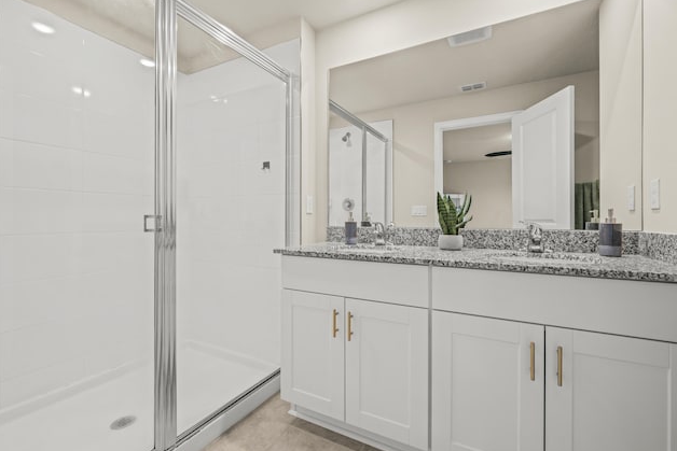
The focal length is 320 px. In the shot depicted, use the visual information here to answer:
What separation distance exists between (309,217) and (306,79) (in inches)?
36.3

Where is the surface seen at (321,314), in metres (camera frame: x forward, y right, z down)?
(1.45, -0.08, 0.41)

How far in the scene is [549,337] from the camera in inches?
40.1

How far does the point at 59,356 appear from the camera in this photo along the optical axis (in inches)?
63.8

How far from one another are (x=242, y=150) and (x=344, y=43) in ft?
3.15

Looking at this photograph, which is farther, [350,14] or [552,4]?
[350,14]

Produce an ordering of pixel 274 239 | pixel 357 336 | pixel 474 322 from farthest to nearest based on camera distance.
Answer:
pixel 274 239
pixel 357 336
pixel 474 322

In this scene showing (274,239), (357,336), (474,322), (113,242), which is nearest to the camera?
(474,322)

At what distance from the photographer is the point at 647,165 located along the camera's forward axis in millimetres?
1243

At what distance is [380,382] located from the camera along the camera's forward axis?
131cm

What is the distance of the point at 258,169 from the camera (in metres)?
2.07

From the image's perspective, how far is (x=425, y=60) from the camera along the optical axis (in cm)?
180

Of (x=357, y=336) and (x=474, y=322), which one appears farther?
(x=357, y=336)

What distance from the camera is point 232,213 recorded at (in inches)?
80.9

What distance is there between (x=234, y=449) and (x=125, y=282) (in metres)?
1.02

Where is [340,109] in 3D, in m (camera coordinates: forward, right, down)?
(2.06, 0.01, -0.76)

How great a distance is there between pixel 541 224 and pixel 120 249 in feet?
7.07

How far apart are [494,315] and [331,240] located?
1183 mm

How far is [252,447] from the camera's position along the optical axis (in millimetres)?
1416

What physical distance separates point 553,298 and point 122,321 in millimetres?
2019

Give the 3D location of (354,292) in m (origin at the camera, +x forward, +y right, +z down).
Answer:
(1.38, 0.07, 0.29)

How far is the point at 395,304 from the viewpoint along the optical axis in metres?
1.29

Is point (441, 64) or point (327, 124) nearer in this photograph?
point (441, 64)
